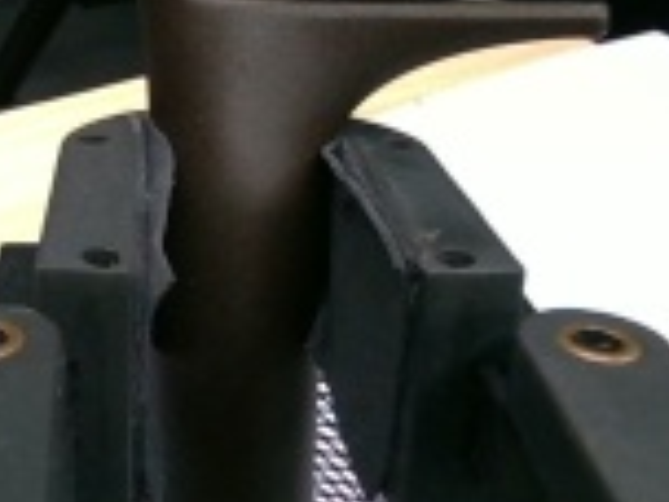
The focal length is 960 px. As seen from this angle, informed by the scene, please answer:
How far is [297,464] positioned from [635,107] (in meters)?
0.365

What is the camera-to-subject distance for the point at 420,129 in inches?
15.04

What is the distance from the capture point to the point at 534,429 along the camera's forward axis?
0.245ft

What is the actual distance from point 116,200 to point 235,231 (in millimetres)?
17

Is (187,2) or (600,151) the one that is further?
(600,151)

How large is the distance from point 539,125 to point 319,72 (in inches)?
12.68

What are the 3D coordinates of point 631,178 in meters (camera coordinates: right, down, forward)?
(0.111, -0.028, 0.390)

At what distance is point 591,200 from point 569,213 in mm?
16

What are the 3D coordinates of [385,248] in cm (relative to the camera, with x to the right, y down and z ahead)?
(0.4, 0.0, 8.6)

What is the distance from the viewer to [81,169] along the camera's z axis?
0.093 m

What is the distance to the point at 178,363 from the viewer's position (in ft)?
0.342

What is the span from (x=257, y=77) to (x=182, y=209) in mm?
16

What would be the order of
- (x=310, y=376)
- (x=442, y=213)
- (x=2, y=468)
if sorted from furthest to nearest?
(x=310, y=376) → (x=442, y=213) → (x=2, y=468)

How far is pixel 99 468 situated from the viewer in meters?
0.082

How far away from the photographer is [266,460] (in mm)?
109

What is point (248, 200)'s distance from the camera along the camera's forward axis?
10.0 centimetres

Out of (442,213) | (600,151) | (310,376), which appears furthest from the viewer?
(600,151)

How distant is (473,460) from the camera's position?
8.7 cm

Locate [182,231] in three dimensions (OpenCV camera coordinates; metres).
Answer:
(-0.017, -0.002, 0.102)

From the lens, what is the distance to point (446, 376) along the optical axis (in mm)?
84

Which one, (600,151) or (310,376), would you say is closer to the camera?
(310,376)
